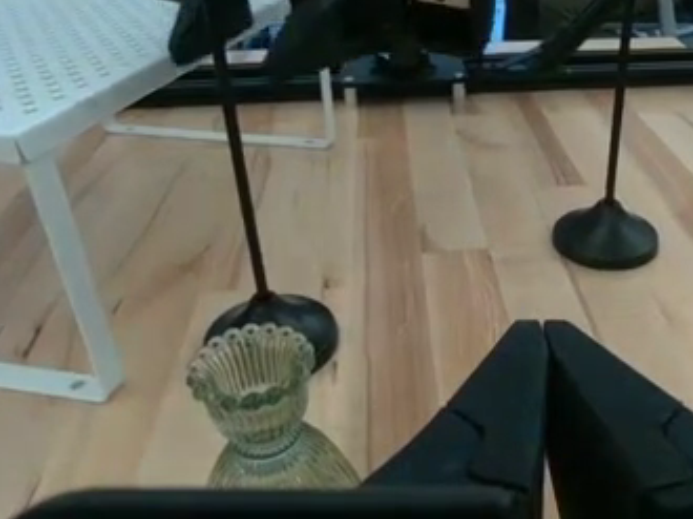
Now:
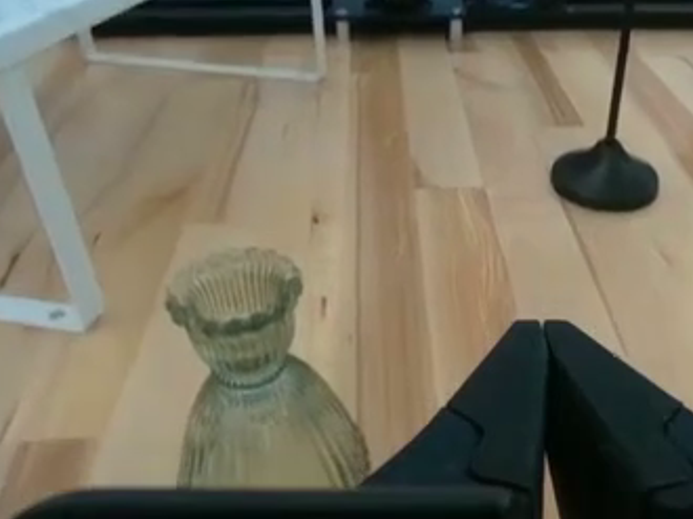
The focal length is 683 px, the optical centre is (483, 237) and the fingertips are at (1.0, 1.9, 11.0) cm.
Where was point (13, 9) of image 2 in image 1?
[45, 100]
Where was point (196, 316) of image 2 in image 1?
[215, 391]
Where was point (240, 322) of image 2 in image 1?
[256, 396]
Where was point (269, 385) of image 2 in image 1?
[284, 454]
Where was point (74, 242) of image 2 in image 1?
[95, 313]
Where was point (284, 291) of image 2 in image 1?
[297, 364]
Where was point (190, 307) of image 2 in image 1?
[208, 383]
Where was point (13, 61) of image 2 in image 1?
[44, 150]
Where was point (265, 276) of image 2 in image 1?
[279, 351]
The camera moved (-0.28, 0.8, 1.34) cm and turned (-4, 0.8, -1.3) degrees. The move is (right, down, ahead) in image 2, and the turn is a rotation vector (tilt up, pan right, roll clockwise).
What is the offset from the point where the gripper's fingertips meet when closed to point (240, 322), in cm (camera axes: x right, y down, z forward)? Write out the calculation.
Same point in image 1: (256, 396)
Lens distortion: small
Corrected for the turn = (256, 396) rotated by (4, -0.8, 1.3) degrees = (245, 342)
Shift in y = 342 − 322 = 20 px
Pixels from centre = 342 − 237 = 105 px
Depth = (focal length × move down − pixels from centre × move ahead) / shift = (683 × 0.8 − 105 × 1.34) / 20 = (546.4 − 140.7) / 20 = 405.7 / 20 = 20.3 cm
Right of the camera = (x − centre x) × depth / focal length = (240 − 483) × 20.3 / 683 = -7.2 cm
Down from the camera = (y − centre y) × depth / focal length = (322 − 237) × 20.3 / 683 = 2.5 cm
Offset = (right, down, depth) − fingertips = (-7.2, 2.5, 20.3) − (1.0, 1.9, 11.0) = (-8.2, 0.6, 9.3) cm
Between the fingers? no
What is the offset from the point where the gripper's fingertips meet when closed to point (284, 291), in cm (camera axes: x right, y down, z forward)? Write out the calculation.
Same point in image 1: (297, 364)
Lens distortion: small, but the shift is too small to rely on once the turn is undone
Depth by eye ≈ 20.6 cm
Right of the camera = (x − centre x) × depth / focal length = (284 − 483) × 20.6 / 683 = -6.0 cm
Down from the camera = (y − centre y) × depth / focal length = (291 − 237) × 20.6 / 683 = 1.6 cm
Offset = (right, down, depth) − fingertips = (-6.0, 1.6, 20.6) − (1.0, 1.9, 11.0) = (-7.0, -0.3, 9.6) cm
Between the fingers? no
